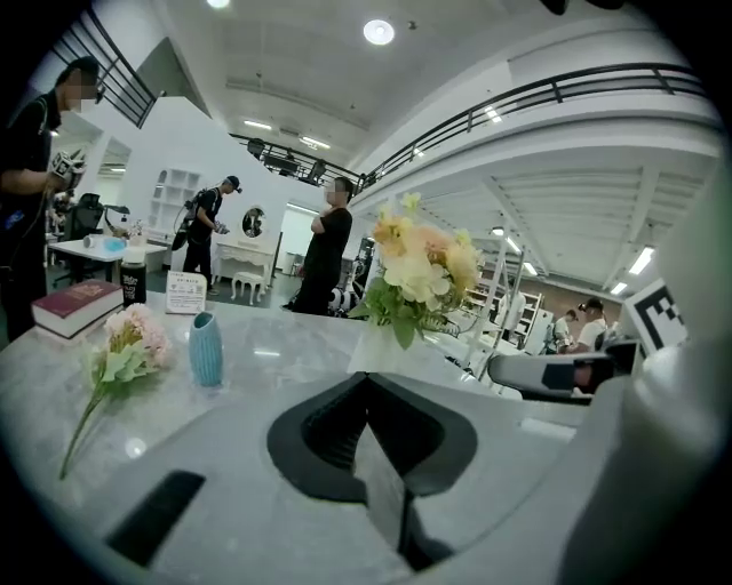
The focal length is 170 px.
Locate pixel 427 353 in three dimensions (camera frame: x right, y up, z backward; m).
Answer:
(0.228, -0.252, -0.602)

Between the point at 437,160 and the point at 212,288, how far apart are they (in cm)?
394.0

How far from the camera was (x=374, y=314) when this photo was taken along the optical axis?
239 millimetres

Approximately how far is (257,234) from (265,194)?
803 millimetres

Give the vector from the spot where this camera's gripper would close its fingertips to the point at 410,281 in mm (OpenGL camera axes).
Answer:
(31, 58, -43)

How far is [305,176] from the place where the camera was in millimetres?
4590

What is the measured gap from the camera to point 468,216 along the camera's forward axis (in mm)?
3247

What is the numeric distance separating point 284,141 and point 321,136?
1.646m

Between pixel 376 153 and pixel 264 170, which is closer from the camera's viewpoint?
pixel 264 170

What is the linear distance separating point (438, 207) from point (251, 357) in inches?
158.29

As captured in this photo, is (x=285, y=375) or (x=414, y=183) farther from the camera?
(x=414, y=183)

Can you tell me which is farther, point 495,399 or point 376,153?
point 376,153

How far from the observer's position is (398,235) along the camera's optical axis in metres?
0.188

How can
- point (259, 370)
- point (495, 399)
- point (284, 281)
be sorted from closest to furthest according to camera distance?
point (259, 370) → point (495, 399) → point (284, 281)

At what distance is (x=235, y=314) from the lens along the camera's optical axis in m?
0.475

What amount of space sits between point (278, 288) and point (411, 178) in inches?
132.24

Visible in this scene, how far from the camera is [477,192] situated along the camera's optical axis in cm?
228.1

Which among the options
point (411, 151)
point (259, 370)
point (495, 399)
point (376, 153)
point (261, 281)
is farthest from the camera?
point (376, 153)

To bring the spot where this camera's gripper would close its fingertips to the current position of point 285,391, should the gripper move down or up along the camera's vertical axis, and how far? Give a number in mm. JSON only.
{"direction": "down", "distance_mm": 139}

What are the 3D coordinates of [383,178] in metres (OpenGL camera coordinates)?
(0.359, 2.209, -3.192)

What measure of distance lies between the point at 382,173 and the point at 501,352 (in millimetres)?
4736

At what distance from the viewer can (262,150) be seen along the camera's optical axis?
3.702 meters

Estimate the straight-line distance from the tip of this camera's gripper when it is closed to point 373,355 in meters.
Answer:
0.145

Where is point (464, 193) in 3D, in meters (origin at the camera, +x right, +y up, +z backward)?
(1.668, 1.572, -2.481)

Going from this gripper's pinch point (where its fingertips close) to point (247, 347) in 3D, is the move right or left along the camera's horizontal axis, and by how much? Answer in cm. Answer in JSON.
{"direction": "left", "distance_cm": 28.9}

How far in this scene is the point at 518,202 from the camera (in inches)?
81.02

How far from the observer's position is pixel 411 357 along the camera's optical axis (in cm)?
54.6
